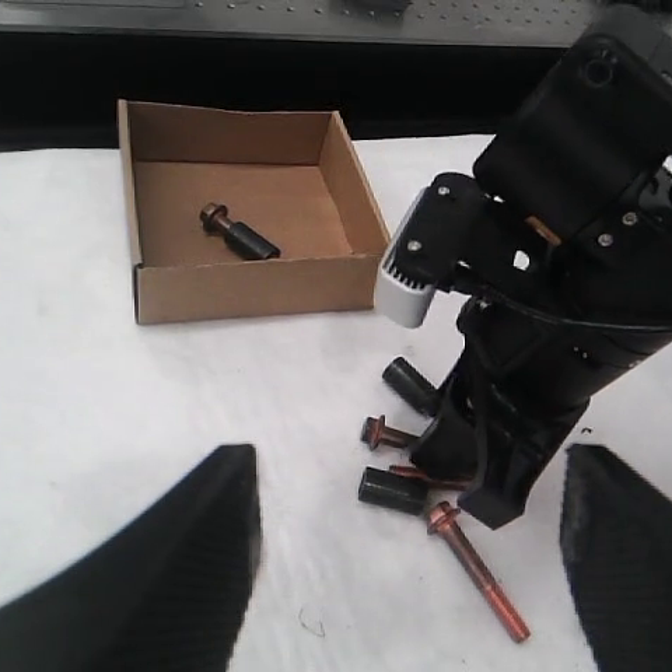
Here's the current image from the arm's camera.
Q: Would a ruler show the brown cardboard box as wider than 40cm?
A: Nope
Q: i need the depth for the brown cardboard box
A: About 41.2cm
